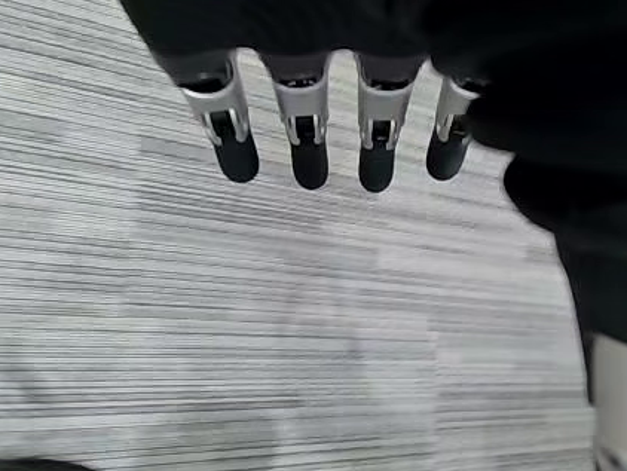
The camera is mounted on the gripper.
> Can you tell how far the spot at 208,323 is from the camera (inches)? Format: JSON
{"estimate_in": 25.4}
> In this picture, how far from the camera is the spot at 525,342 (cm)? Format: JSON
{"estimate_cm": 82.4}
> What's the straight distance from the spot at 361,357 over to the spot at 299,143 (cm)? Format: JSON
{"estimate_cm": 57.2}
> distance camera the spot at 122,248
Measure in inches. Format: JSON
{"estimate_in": 24.8}
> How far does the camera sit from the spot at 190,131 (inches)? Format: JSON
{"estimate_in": 27.1}
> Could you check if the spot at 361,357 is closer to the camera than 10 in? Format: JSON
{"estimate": false}
